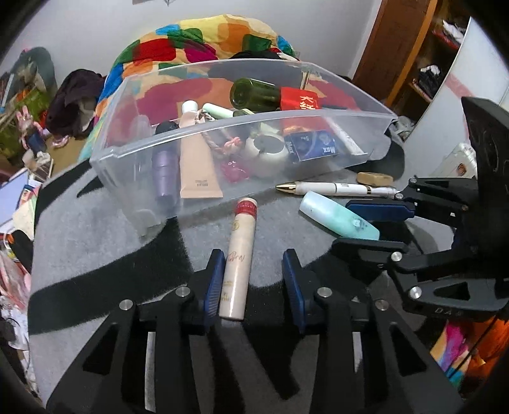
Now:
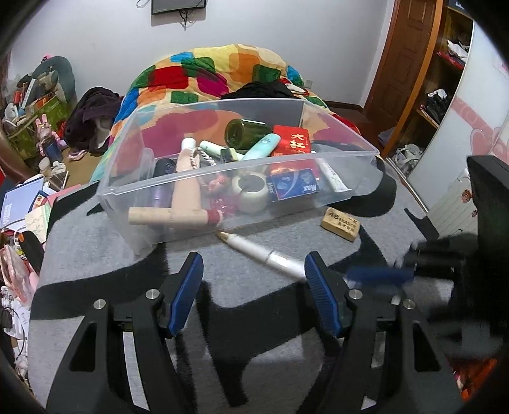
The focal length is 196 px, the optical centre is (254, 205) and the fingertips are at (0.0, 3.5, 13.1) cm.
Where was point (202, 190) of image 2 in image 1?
[213, 154]
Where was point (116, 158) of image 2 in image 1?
[110, 124]
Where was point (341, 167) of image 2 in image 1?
[355, 130]
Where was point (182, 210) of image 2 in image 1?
[193, 176]
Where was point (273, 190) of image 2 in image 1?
[293, 150]
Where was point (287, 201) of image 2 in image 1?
[306, 163]
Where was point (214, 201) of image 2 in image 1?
[227, 165]
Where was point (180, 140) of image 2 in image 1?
[179, 106]
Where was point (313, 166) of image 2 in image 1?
[326, 128]
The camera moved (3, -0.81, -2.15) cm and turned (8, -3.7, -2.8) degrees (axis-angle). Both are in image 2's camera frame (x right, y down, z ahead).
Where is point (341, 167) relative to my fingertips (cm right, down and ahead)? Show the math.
Same point in image 1: (355, 130)
Lens distortion: too large to triangulate
Estimated depth ≈ 17.0 cm
Right of the camera ≈ 8.2 cm
Down from the camera ≈ -3.6 cm
Offset = (right, down, depth) − fingertips = (8.2, -3.6, 17.0) − (0.0, 3.5, 13.1) = (8.2, -7.1, 3.9) cm
If I closed now, would that point be between the fingertips? no
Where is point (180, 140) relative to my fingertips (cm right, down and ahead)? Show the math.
Same point in image 1: (179, 106)
Lens distortion: too large to triangulate
Estimated depth ≈ 24.9 cm
Right of the camera ≈ -10.3 cm
Down from the camera ≈ -9.0 cm
Offset = (right, down, depth) − fingertips = (-10.3, -9.0, 24.9) − (0.0, 3.5, 13.1) = (-10.3, -12.5, 11.8) cm
If I closed now, would that point be between the fingertips? no
